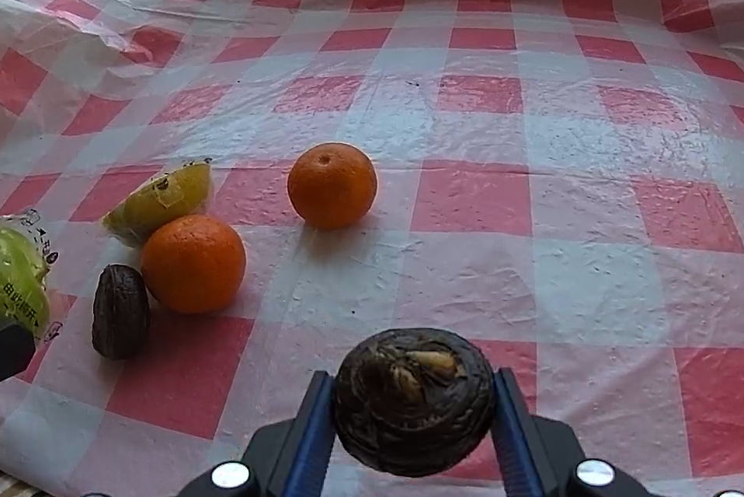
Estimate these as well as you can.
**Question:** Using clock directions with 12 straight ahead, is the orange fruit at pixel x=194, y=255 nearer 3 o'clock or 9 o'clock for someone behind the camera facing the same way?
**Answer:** 9 o'clock

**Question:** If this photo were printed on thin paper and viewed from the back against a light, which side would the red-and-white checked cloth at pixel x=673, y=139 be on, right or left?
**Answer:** left

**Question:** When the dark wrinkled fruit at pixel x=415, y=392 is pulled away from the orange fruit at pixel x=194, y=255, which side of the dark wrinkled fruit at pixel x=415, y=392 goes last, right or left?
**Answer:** left

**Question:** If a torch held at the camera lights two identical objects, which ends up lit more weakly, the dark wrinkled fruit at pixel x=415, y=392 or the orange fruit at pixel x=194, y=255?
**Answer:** the orange fruit

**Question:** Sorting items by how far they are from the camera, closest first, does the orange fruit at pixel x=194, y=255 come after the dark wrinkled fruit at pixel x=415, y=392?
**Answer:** yes

